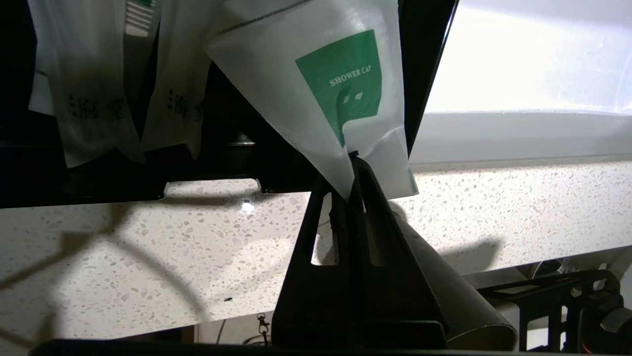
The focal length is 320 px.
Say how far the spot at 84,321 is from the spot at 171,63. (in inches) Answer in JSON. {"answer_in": 8.1}
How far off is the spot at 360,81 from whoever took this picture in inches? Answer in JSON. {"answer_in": 4.4}
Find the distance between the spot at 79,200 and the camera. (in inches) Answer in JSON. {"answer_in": 5.2}
